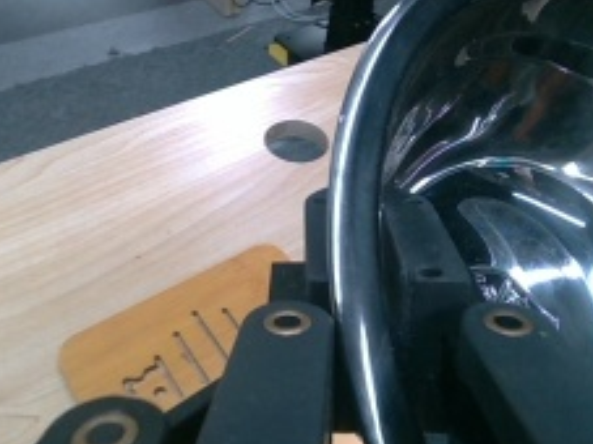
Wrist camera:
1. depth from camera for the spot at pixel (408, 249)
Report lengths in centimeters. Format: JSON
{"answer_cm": 8.7}
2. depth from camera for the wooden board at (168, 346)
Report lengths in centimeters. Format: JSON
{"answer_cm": 30.8}
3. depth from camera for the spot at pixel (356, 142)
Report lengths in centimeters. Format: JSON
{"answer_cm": 9.0}
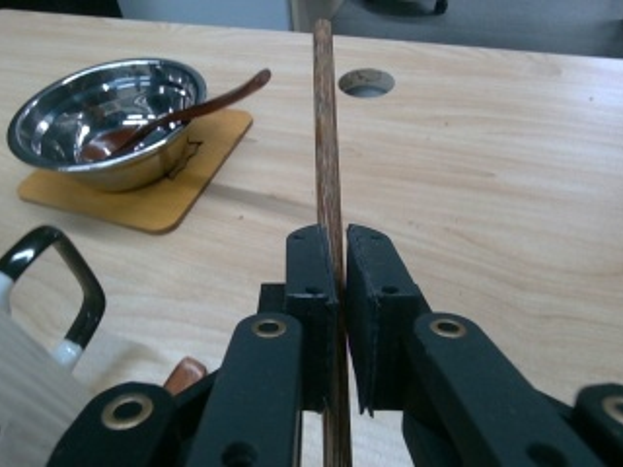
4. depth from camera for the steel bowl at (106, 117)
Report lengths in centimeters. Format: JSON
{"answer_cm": 32.7}
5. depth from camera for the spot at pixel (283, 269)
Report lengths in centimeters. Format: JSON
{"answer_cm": 24.9}
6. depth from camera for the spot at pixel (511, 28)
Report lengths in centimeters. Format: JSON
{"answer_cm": 166.0}
